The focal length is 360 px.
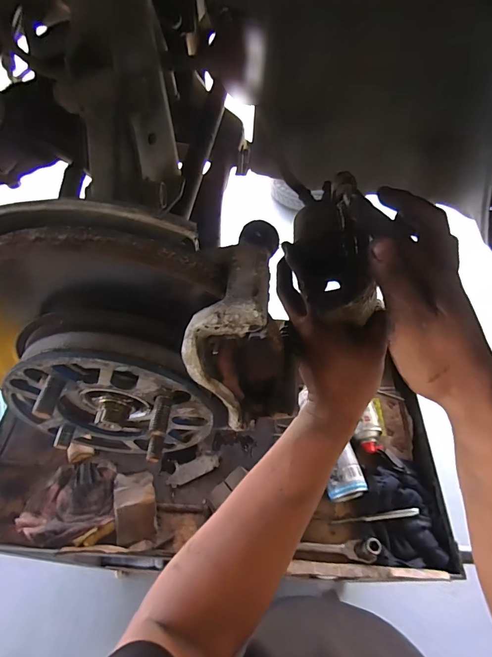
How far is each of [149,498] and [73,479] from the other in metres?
0.144

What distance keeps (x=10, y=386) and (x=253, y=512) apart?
0.216 m

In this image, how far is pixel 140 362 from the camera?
8.50 inches

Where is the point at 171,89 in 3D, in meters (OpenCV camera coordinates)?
(-0.099, -0.316, 0.474)

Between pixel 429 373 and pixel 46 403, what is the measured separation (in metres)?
0.244

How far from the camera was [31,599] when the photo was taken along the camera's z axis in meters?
1.257

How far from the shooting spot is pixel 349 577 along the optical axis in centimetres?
52.3

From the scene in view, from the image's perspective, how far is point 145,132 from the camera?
25.6cm

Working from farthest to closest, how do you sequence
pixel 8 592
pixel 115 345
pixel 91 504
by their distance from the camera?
pixel 8 592 → pixel 91 504 → pixel 115 345

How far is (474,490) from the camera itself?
24.9 centimetres

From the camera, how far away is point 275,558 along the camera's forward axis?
0.306 m

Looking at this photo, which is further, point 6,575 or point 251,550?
point 6,575

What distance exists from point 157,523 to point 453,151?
0.663 m

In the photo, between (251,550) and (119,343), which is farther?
(251,550)

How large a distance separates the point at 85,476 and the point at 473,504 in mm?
596

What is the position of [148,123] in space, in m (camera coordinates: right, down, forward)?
(-0.070, -0.147, 0.256)

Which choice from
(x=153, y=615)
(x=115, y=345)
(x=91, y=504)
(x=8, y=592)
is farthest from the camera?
(x=8, y=592)

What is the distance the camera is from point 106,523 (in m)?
0.591

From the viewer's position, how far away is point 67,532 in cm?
57.2

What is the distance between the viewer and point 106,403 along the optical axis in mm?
264

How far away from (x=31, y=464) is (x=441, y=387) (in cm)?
73.4

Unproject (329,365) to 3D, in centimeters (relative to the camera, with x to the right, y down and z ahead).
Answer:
(7.5, 3.4, 32.3)

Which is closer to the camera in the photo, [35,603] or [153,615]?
[153,615]
